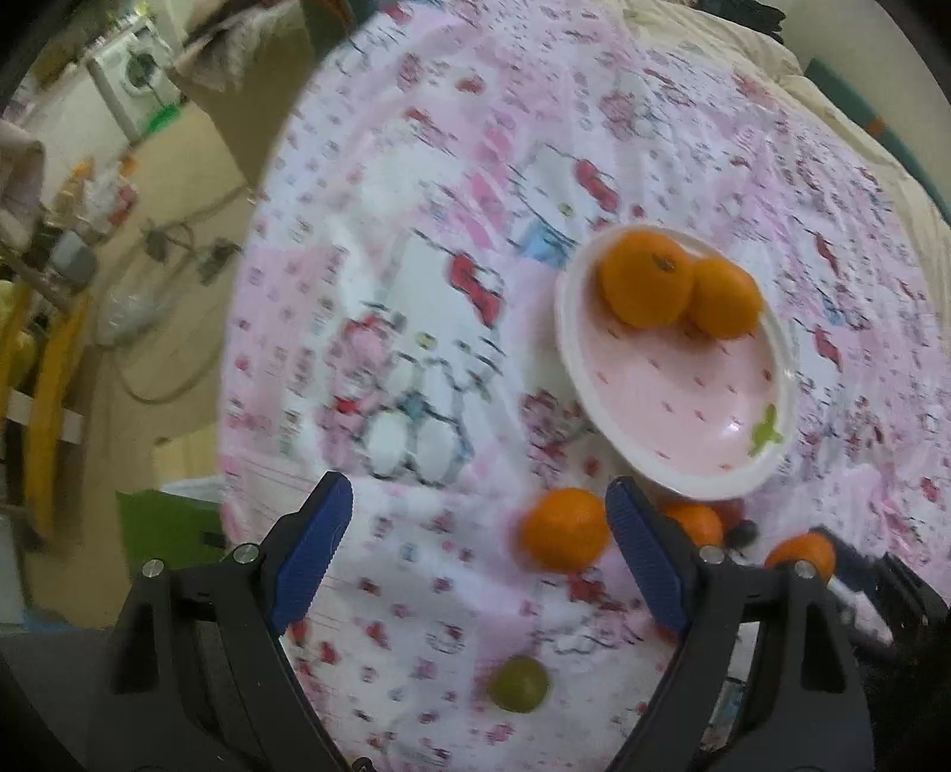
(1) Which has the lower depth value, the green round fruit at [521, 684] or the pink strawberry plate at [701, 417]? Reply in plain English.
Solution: Pretty sure it's the green round fruit.
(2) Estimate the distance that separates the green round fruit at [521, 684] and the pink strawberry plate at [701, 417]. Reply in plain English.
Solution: Close to 0.192 meters.
